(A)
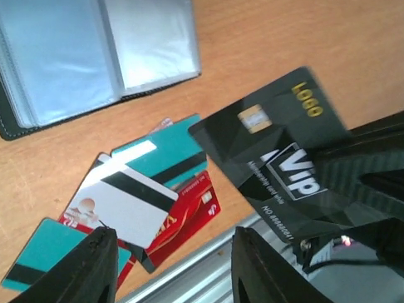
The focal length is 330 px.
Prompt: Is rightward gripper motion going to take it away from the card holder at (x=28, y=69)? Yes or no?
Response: yes

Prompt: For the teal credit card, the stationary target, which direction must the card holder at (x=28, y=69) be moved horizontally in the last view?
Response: right

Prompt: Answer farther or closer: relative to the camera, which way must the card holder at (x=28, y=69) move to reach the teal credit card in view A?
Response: farther

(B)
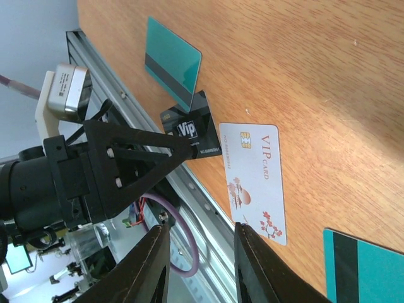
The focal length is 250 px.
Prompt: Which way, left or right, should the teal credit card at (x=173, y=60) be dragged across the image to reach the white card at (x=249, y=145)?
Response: right

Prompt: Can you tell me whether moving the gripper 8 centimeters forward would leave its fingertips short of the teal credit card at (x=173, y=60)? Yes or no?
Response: yes

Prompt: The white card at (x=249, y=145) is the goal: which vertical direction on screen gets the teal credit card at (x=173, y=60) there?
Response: down

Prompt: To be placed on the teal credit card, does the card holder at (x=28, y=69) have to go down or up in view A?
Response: down

